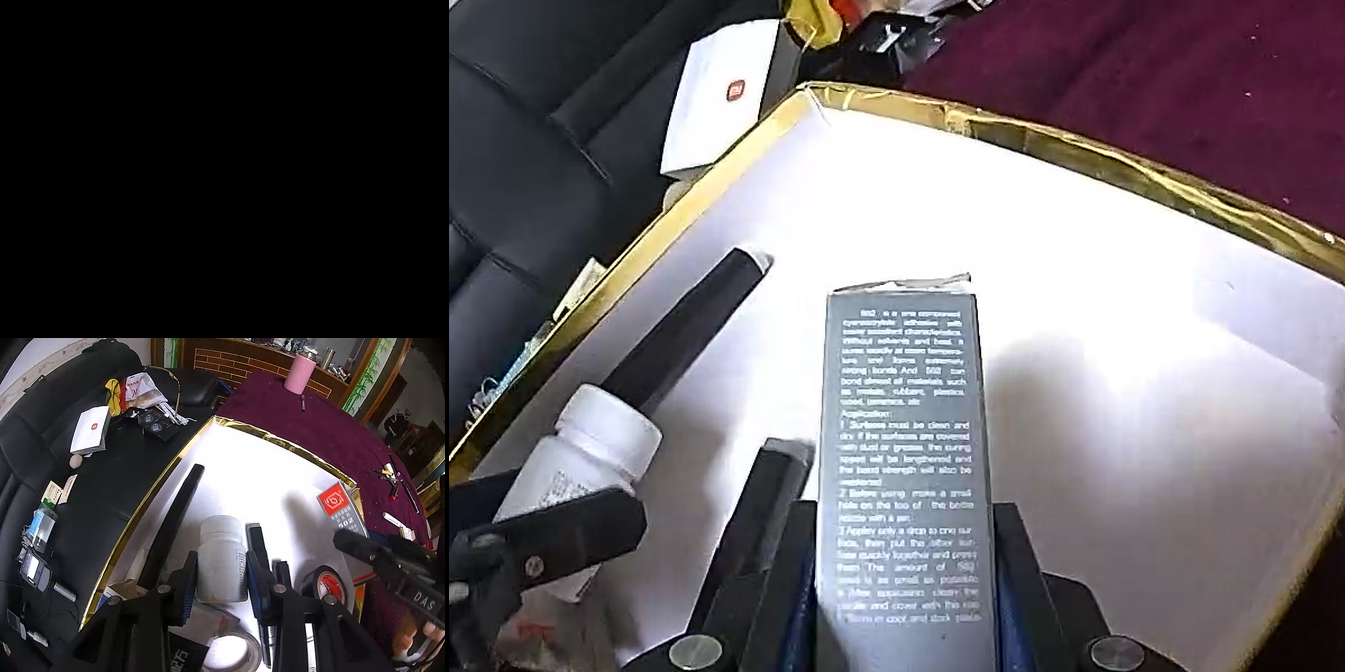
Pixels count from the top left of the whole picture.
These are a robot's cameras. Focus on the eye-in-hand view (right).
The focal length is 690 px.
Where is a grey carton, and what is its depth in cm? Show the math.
Pixel: (908, 534)
Edges: (814, 563), (997, 557)
Size in pixels = √((997 - 814)² + (563 - 557)²) = 183 px
True size ≈ 2.7 cm
Distance = focal length · true size / size in pixels = 690 · 2.7 / 183 = 10.2 cm
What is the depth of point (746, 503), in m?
0.19
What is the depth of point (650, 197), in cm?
94.4
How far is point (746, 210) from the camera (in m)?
0.26
